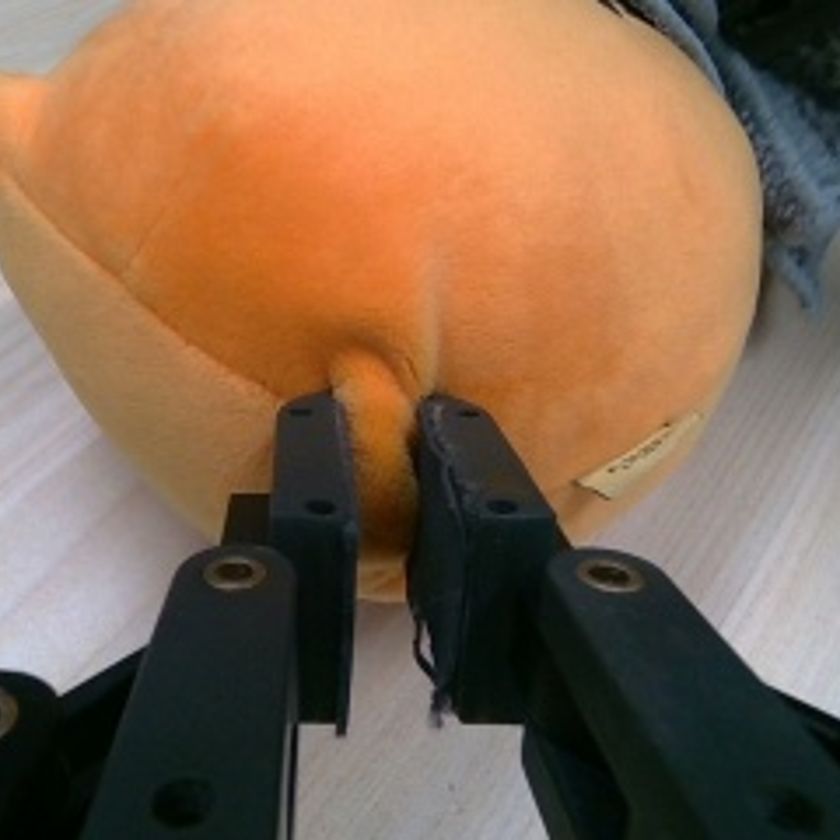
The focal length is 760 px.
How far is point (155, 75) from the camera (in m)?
0.098
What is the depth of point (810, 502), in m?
0.176
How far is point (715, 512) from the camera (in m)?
0.174
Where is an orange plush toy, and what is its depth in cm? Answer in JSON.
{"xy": [379, 201], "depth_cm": 9.3}
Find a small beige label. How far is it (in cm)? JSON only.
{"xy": [614, 481], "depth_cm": 11.4}
